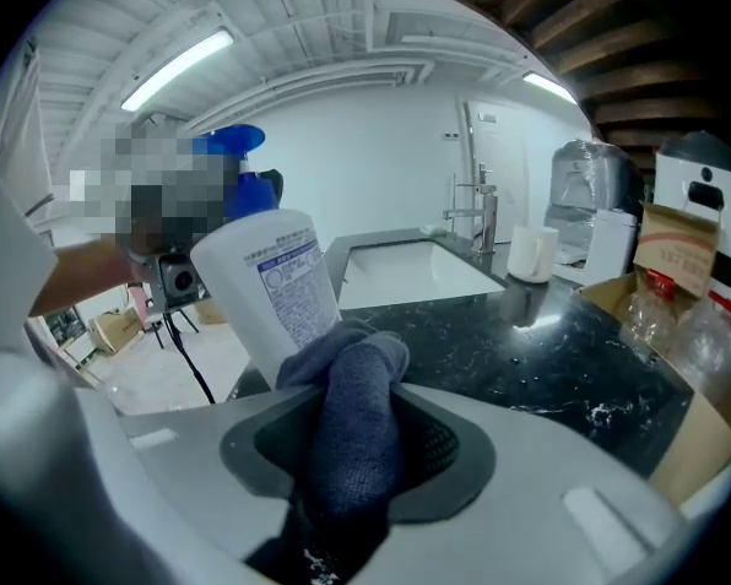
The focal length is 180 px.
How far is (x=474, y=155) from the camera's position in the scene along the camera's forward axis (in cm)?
189.1

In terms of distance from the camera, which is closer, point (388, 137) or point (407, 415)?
point (407, 415)

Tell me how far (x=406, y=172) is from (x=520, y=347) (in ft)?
8.086

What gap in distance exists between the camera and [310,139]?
1.824 metres

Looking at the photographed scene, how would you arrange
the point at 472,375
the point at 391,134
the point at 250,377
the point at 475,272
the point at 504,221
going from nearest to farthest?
the point at 472,375
the point at 250,377
the point at 475,272
the point at 391,134
the point at 504,221

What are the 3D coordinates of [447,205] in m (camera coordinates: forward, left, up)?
(2.212, -1.085, 1.153)

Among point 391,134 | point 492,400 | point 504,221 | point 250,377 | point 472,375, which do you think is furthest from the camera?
point 504,221

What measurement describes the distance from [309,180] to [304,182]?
6.5 cm

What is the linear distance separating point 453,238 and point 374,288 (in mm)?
347

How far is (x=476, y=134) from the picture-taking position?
1768mm

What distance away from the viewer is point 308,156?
1.919 metres

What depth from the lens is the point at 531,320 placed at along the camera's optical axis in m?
0.194

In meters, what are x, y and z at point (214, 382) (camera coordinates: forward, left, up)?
(1.314, 1.387, -0.830)

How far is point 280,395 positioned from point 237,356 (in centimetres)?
206.3

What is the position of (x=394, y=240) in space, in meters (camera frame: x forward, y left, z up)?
(0.685, -0.110, 0.196)

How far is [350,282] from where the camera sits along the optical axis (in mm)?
483

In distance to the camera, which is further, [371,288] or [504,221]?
[504,221]

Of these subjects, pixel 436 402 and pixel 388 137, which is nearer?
pixel 436 402

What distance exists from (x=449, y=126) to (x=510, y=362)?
2862 millimetres

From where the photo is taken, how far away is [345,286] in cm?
44.3

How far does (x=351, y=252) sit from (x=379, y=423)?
621 millimetres

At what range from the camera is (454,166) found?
198.9 cm

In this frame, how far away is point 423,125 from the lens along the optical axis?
69.92 inches
